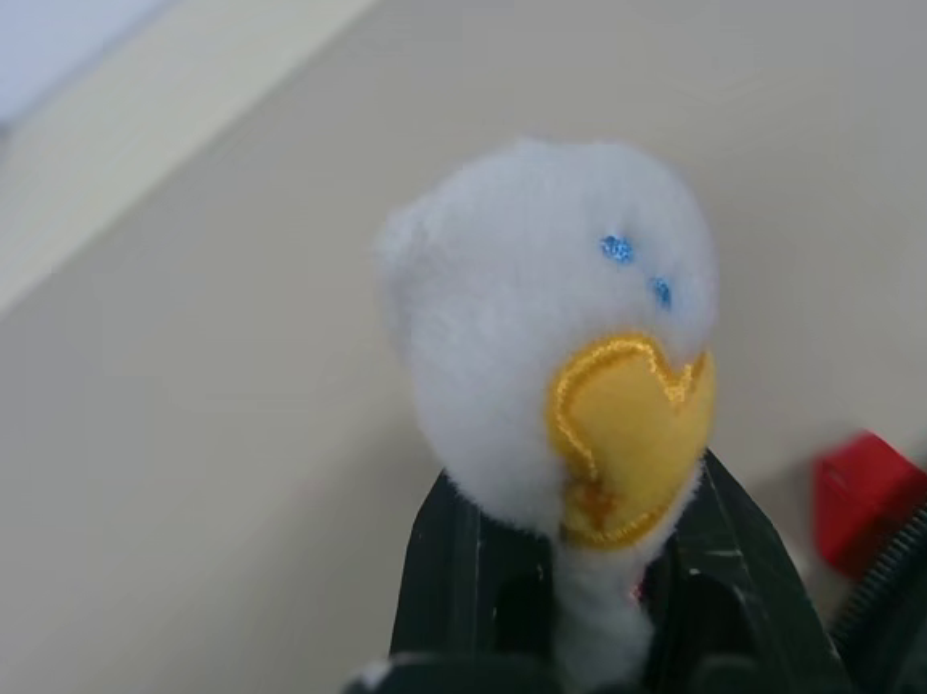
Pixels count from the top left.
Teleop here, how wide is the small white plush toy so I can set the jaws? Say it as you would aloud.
thirty-two millimetres
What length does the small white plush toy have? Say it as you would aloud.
forty-nine millimetres
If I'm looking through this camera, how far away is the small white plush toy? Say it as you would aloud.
sixty-three millimetres
